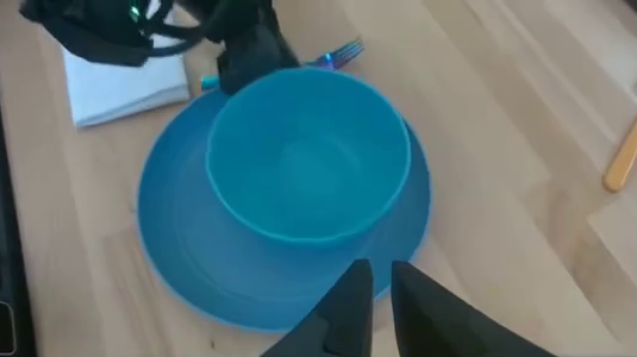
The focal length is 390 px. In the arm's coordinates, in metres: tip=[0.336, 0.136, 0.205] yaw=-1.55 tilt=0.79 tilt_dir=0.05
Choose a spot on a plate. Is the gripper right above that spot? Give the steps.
Plate: at (254, 280)
Going straight down, the gripper lands at: (375, 352)
Offset right in the picture ≈ -0.100 m
Offset up in the picture ≈ 0.055 m
Picture right, in the arm's axes = (cos(yaw), sin(yaw)) = (cos(-1.55), sin(-1.55)) = (0.021, -1.000)
Picture up, in the arm's axes = (-sin(yaw), cos(yaw)) = (1.000, 0.021)
Move = offset right * picture right + offset up * picture up = -0.100 * (0.021, -1.000) + 0.055 * (1.000, 0.021) = (0.053, 0.101) m
Target = tip + move = (0.336, 0.136) + (0.053, 0.101) = (0.389, 0.237) m
Length of the move = sqrt(0.053^2 + 0.101^2) = 0.114 m
Lined up (within 0.02 m)? 0.114 >= 0.02, so no
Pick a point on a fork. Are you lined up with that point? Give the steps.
Fork: at (333, 60)
Going straight down, the gripper lands at: (375, 352)
Offset right in the picture ≈ -0.042 m
Offset up in the picture ≈ 0.302 m
Picture right, in the arm's axes = (cos(yaw), sin(yaw)) = (cos(-1.55), sin(-1.55)) = (0.021, -1.000)
Picture up, in the arm's axes = (-sin(yaw), cos(yaw)) = (1.000, 0.021)
Move = offset right * picture right + offset up * picture up = -0.042 * (0.021, -1.000) + 0.302 * (1.000, 0.021) = (0.301, 0.048) m
Target = tip + move = (0.336, 0.136) + (0.301, 0.048) = (0.637, 0.184) m
Length of the move = sqrt(0.301^2 + 0.048^2) = 0.305 m
Lined up (within 0.02 m)? 0.305 >= 0.02, so no
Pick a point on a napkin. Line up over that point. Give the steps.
Napkin: at (113, 91)
Going straight down, the gripper lands at: (375, 352)
Offset right in the picture ≈ -0.263 m
Offset up in the picture ≈ 0.247 m
Picture right, in the arm's axes = (cos(yaw), sin(yaw)) = (cos(-1.55), sin(-1.55)) = (0.021, -1.000)
Picture up, in the arm's axes = (-sin(yaw), cos(yaw)) = (1.000, 0.021)
Move = offset right * picture right + offset up * picture up = -0.263 * (0.021, -1.000) + 0.247 * (1.000, 0.021) = (0.241, 0.268) m
Target = tip + move = (0.336, 0.136) + (0.241, 0.268) = (0.577, 0.404) m
Length of the move = sqrt(0.241^2 + 0.268^2) = 0.360 m
Already lined up (within 0.02 m)? 0.360 >= 0.02, so no
